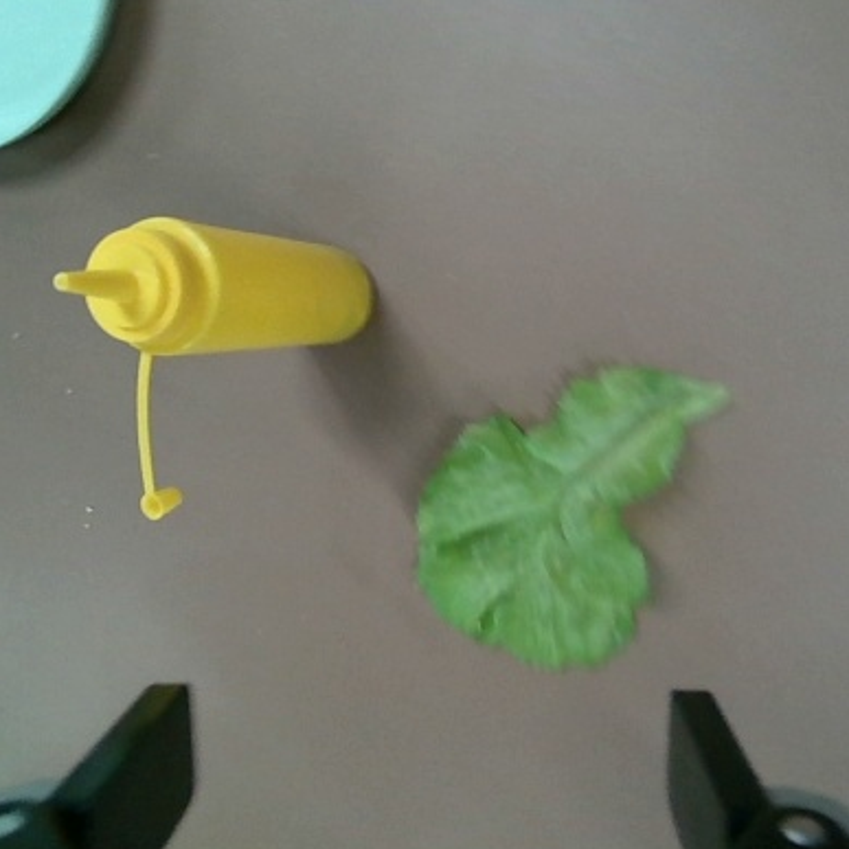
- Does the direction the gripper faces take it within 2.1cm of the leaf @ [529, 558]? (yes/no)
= No.
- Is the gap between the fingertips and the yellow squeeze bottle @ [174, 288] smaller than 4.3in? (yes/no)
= No.
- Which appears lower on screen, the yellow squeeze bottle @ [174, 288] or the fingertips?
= The fingertips.
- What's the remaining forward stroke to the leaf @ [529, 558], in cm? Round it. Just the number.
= 23
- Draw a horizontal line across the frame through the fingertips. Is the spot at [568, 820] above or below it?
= Below.
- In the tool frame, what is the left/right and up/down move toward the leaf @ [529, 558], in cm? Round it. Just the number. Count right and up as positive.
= 3, -4
